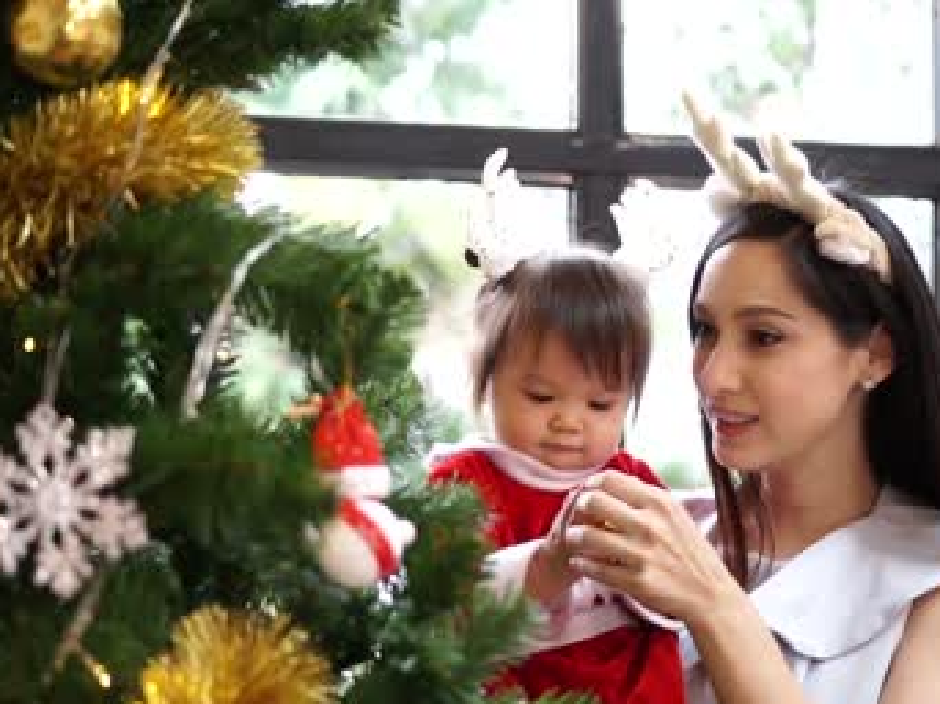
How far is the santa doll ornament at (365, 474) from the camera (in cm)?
90.0
